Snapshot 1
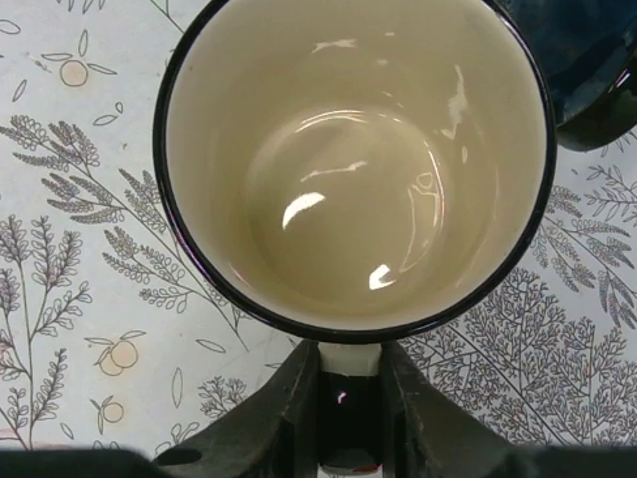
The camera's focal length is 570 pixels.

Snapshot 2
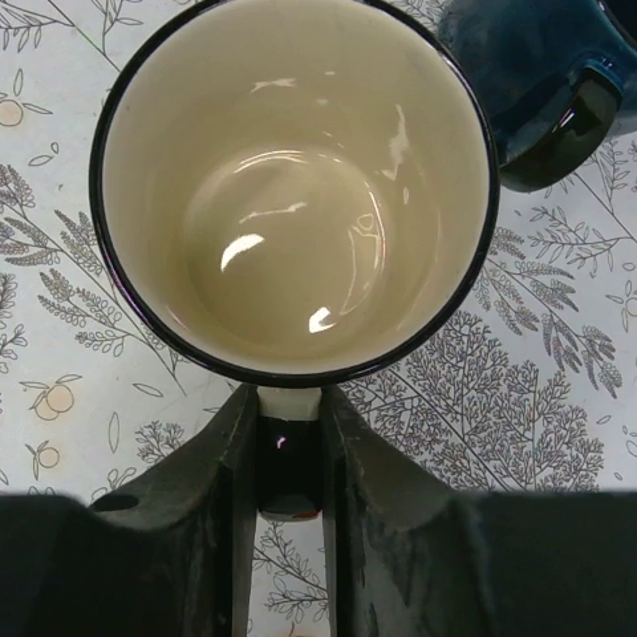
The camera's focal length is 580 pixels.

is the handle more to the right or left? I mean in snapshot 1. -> Right.
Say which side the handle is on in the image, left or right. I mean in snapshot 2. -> Right.
